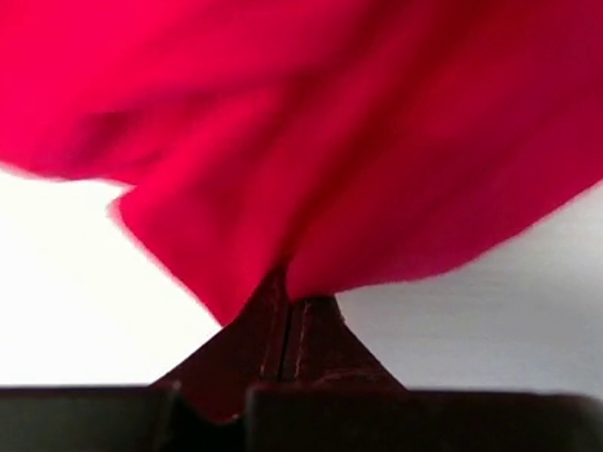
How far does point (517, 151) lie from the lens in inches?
4.89

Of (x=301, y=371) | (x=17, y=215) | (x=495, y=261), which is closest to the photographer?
(x=301, y=371)

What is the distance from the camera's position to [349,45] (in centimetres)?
12.2

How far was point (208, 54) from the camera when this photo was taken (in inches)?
5.01

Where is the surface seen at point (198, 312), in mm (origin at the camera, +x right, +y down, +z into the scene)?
(-30, 25, 176)

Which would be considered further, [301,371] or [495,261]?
[495,261]

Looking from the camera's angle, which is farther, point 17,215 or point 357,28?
point 17,215

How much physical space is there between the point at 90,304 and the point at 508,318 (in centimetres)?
12.1

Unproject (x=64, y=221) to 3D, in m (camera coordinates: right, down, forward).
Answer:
(-0.066, -0.001, 0.170)

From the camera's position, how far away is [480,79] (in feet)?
0.386

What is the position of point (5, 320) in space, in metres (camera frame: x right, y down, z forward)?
(-0.096, 0.031, 0.199)

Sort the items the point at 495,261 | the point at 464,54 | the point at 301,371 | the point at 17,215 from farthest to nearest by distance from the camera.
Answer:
the point at 17,215, the point at 495,261, the point at 464,54, the point at 301,371

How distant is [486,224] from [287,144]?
4.8 centimetres

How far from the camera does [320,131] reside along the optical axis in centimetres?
13.2

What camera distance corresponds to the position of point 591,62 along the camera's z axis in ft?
0.368

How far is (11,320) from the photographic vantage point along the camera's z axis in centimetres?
19.9

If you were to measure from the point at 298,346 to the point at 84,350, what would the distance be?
12.5 centimetres

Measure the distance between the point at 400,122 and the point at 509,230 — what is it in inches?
1.42

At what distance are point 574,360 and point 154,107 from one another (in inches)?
4.73

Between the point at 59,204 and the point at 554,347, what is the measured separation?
136 mm

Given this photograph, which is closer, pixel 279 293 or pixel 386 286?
pixel 279 293

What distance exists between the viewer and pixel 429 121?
123 mm

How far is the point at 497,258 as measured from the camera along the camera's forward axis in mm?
142
